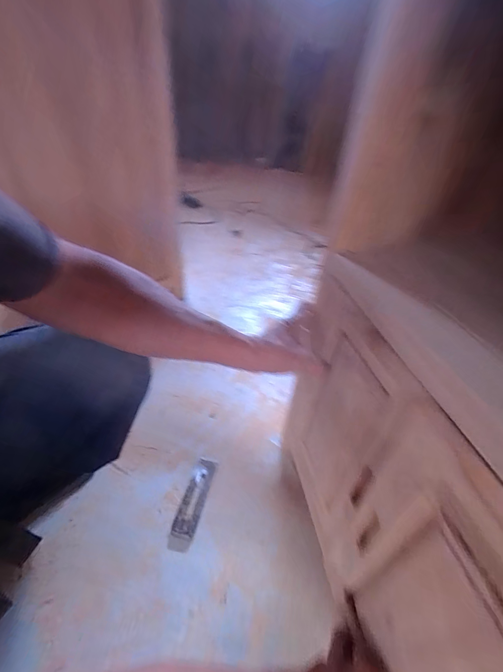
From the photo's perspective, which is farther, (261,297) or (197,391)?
(261,297)

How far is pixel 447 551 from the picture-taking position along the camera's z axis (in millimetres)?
220

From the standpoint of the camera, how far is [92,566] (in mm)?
499

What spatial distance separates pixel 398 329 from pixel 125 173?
2.917 feet

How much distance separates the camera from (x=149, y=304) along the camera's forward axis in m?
0.35

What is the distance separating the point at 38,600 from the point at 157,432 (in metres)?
0.32

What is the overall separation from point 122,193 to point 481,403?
989 mm

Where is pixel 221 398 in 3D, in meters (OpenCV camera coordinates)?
(-0.078, 0.160, 0.790)

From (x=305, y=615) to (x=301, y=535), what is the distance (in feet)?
0.35

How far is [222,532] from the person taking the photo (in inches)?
21.63

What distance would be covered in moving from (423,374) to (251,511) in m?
0.47

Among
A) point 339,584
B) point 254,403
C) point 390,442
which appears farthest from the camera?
point 254,403

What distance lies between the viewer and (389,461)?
29.5 centimetres

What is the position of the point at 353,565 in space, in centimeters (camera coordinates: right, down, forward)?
(12.4, 27.9, 37.2)

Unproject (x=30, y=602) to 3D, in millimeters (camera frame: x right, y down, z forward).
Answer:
(-326, 393, 452)

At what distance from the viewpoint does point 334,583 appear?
1.353 feet

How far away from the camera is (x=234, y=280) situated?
139.2 cm

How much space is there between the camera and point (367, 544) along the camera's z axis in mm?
336

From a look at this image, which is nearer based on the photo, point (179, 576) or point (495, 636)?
point (495, 636)

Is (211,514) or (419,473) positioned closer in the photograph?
(419,473)

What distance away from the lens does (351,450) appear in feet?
1.24

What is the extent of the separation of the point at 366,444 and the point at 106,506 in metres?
0.50

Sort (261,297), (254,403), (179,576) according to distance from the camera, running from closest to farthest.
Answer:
(179,576) < (254,403) < (261,297)
